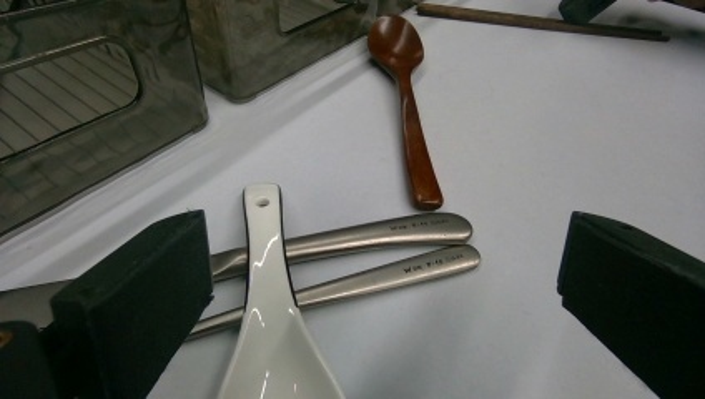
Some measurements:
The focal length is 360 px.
[request] The brown wooden spoon near (408, 125) or the white ceramic spoon near (271, 306): which one is nearer the camera?
[A] the brown wooden spoon
[B] the white ceramic spoon
[reply] B
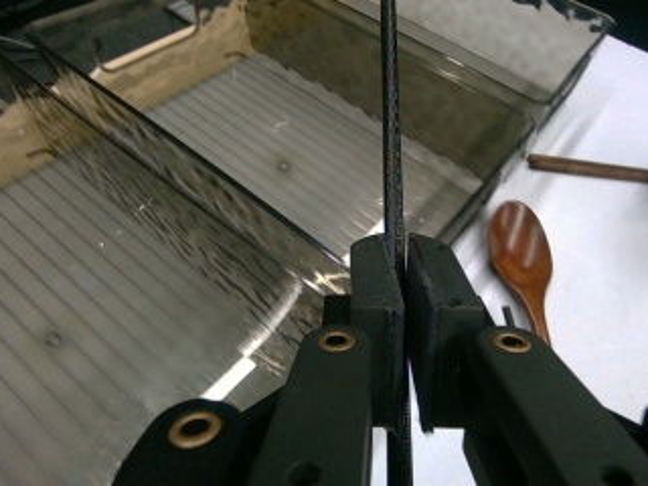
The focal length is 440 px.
[request] Pixel (543, 65) or pixel (252, 322): which one is nearer the camera?
[A] pixel (543, 65)
[B] pixel (252, 322)
[reply] B
